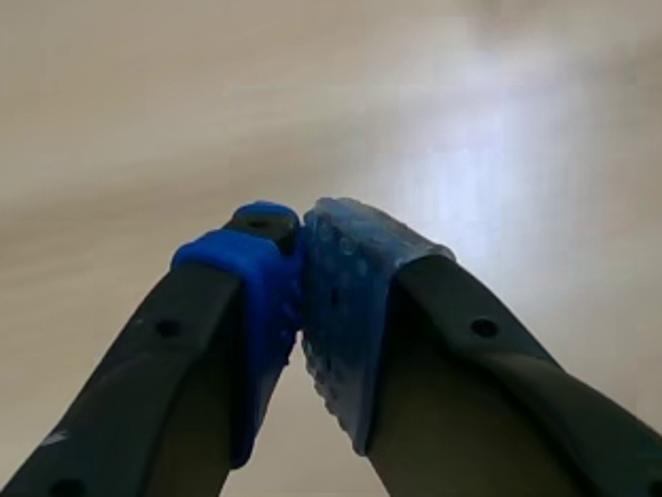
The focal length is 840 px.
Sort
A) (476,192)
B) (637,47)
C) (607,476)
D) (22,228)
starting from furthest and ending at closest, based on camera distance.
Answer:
(637,47), (476,192), (22,228), (607,476)

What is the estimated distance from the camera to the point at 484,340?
83mm

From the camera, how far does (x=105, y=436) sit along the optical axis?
2.64 inches

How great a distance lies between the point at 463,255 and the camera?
29.6cm

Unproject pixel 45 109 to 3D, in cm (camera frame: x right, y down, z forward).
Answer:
(-10.9, -5.3, 30.7)

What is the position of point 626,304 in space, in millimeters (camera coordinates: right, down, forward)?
(98, 18, 293)

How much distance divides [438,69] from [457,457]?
270 millimetres

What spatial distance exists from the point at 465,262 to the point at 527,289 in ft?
0.072

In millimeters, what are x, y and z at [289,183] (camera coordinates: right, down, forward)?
(-15, -24, 302)

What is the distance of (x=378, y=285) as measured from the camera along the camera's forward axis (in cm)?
9.6

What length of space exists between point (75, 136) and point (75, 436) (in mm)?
253

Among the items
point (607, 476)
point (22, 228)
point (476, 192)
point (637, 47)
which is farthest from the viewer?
point (637, 47)

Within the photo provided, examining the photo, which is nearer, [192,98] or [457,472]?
[457,472]

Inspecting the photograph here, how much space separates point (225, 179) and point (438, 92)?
0.092 metres

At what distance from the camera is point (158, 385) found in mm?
74

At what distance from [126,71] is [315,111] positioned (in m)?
0.076

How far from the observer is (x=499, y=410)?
7.6 cm

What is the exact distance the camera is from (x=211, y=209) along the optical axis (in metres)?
0.294

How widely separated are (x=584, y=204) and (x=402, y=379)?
23.4 cm

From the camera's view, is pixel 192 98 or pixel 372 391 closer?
pixel 372 391

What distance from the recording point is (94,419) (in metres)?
0.069

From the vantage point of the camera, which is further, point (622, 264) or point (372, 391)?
point (622, 264)

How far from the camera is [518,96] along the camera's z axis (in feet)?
1.091
